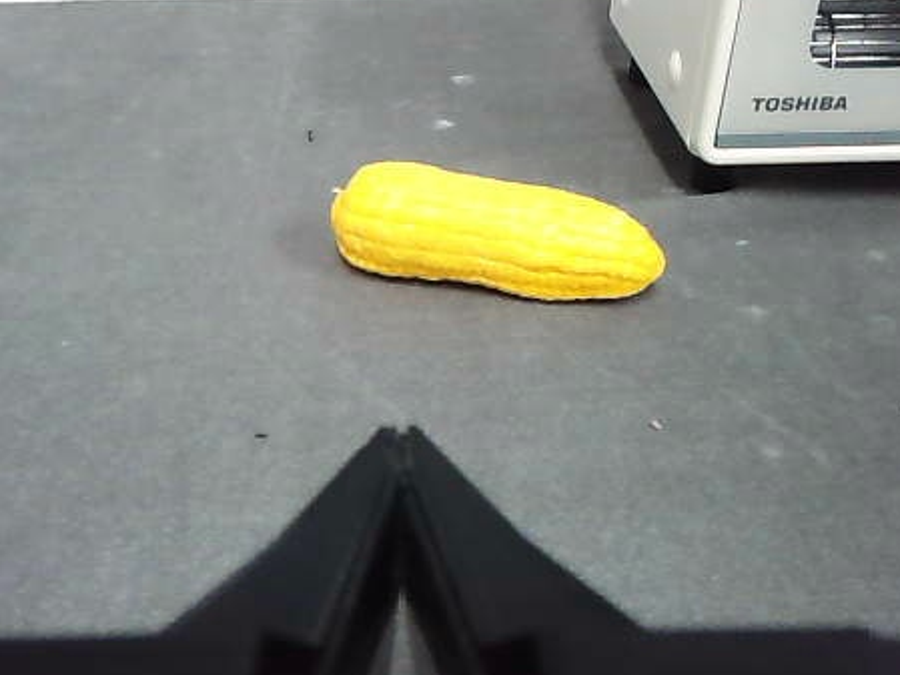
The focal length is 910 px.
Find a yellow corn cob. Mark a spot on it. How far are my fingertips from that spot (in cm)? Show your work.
Where the fingertips would meet: pixel (404, 492), depth ≈ 12.3 cm
Yellow corn cob: pixel (415, 221), depth ≈ 36.0 cm
Forward = object depth − fingertip depth = 36.0 − 12.3 = 23.7 cm
Right of the fingertips ≈ 0.6 cm
Down from the fingertips ≈ -5.0 cm
Straight-line distance = √(forward² + right² + down²) = √(23.7² + 0.6² + (-5.0)²) = 24.2 cm
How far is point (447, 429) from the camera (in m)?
0.305
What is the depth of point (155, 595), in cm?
25.3
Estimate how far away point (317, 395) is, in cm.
32.2
